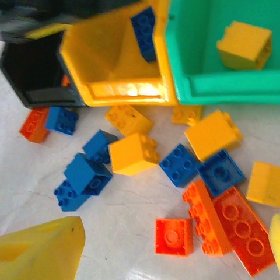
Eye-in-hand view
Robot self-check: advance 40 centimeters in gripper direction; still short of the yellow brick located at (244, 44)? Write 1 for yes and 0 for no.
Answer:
0
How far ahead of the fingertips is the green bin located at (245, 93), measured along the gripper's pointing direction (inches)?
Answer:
5.0 inches
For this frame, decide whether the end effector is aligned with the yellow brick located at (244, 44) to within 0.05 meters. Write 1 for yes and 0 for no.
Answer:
0
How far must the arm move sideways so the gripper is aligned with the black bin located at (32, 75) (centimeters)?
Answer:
Left: 20.5 centimeters
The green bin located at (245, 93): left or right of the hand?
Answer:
Right
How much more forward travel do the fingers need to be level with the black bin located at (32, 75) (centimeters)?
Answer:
26.6 centimeters
